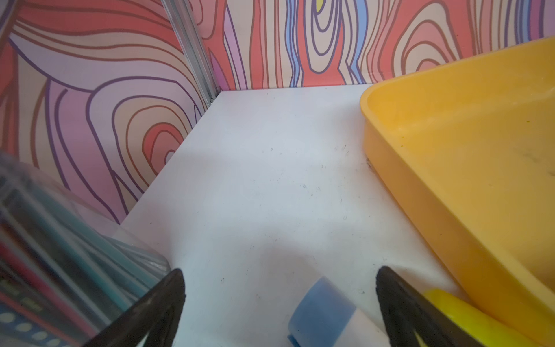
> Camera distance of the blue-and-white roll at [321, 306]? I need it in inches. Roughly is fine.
The blue-and-white roll at [321, 306] sits about 5 inches away.
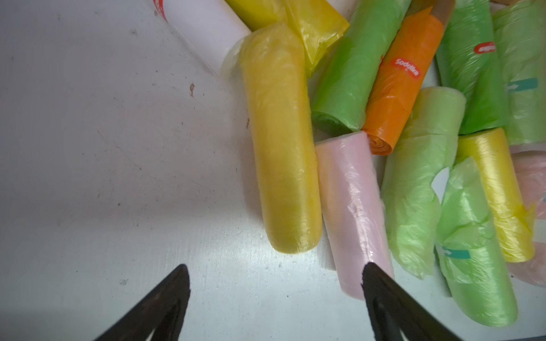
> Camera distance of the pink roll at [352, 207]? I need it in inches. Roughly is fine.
The pink roll at [352, 207] sits about 6 inches away.
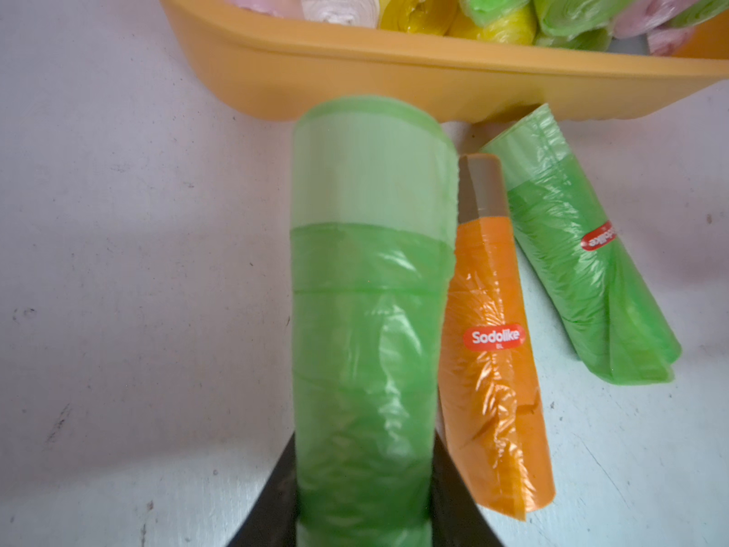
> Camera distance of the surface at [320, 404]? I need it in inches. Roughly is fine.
The surface at [320, 404] sits about 3 inches away.
